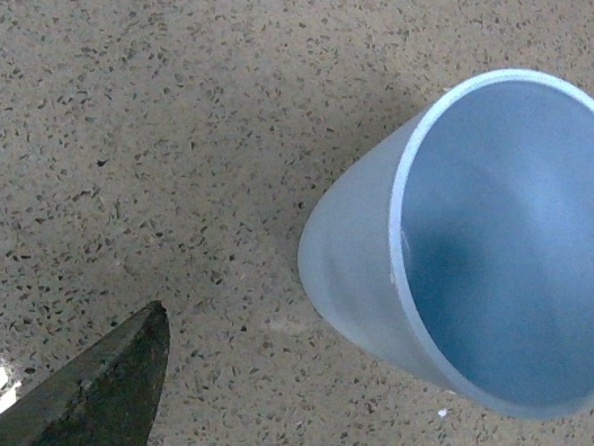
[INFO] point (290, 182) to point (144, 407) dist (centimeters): 12.5
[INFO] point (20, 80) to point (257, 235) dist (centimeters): 9.4
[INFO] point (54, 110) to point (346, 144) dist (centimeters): 10.7
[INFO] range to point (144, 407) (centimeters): 9.2
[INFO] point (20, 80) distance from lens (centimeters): 17.9
